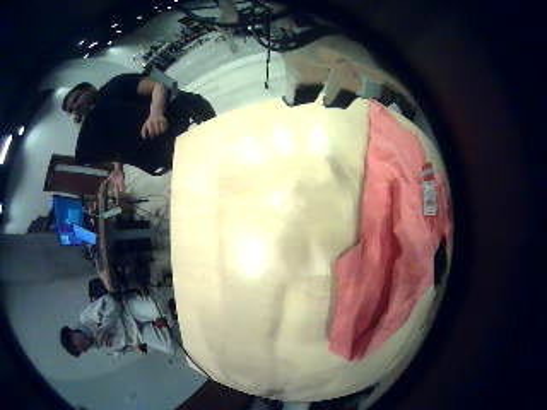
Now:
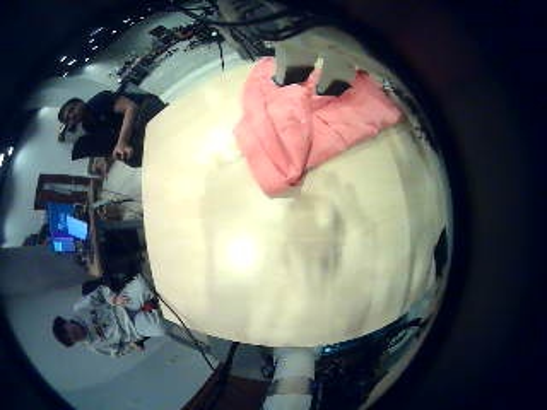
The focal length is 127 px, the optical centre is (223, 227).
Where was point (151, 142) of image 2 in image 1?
[183, 178]
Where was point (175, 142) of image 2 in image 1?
[232, 209]
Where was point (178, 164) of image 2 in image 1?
[237, 256]
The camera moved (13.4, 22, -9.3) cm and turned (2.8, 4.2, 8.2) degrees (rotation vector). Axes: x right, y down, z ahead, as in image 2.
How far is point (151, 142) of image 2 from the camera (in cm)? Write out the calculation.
In image 1: (183, 178)
Lens distortion: too large to triangulate
Depth by eye ~ 36.5 cm
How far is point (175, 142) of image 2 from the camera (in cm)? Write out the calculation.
In image 1: (232, 209)
Lens distortion: too large to triangulate
Depth by eye ~ 30.8 cm
